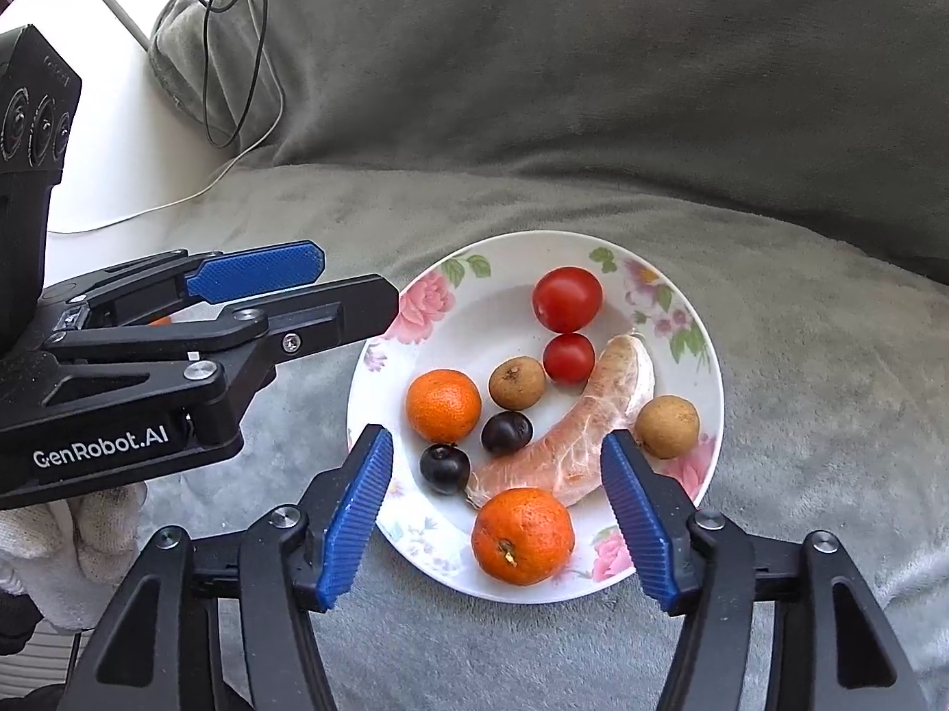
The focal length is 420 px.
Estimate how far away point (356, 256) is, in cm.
28.5
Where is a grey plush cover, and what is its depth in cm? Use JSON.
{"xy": [778, 57], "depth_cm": 13.2}
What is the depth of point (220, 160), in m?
0.430
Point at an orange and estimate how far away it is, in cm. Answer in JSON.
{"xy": [523, 533], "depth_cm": 14.1}
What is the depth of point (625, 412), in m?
0.169
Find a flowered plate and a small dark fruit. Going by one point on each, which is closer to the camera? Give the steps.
Flowered plate: pixel (465, 314), depth ≈ 22.7 cm
Small dark fruit: pixel (508, 431), depth ≈ 18.9 cm
Comparison: 18.9 < 22.7
Answer: small dark fruit
